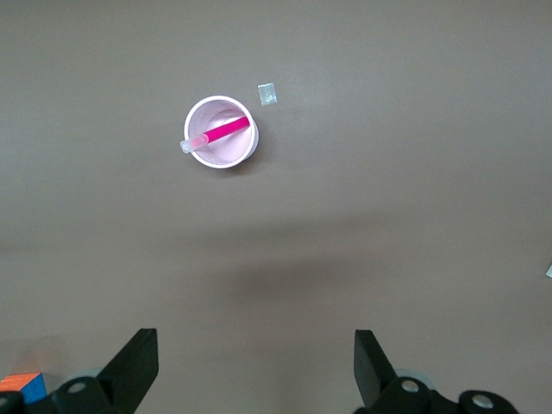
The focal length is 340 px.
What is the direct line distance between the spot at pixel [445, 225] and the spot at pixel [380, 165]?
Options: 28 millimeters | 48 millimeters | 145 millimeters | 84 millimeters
145 millimeters

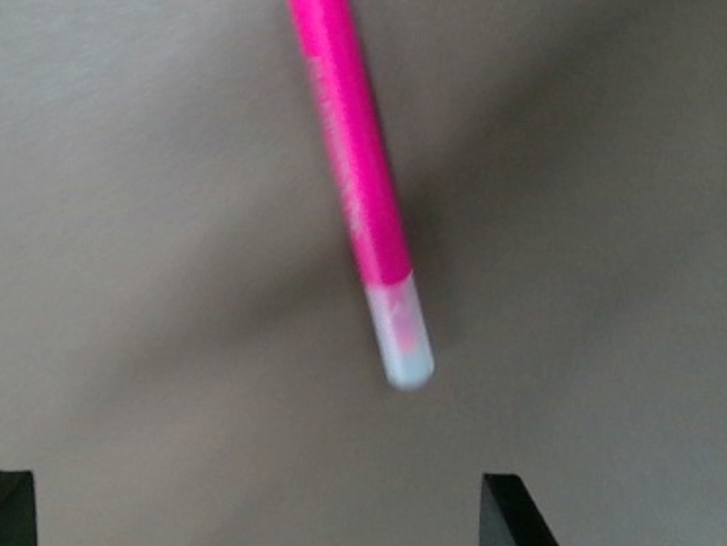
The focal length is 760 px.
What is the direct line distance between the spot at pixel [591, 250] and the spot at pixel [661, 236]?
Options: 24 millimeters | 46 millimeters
24 millimeters

